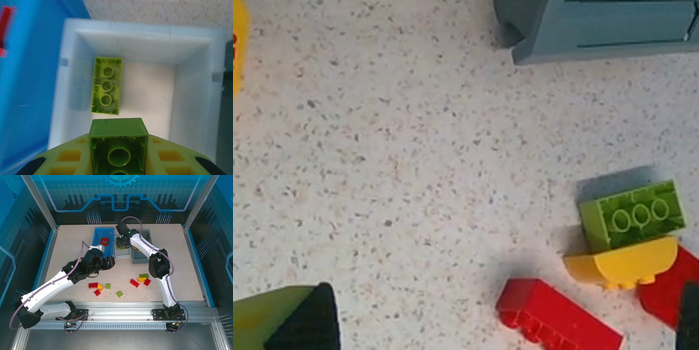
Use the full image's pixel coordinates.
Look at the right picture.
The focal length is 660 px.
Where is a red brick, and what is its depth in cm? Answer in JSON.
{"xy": [558, 325], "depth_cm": 34.4}
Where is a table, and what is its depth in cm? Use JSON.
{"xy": [432, 183], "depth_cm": 36.4}
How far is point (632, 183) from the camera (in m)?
0.43
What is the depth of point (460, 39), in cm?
39.7
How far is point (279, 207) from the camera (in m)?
0.32
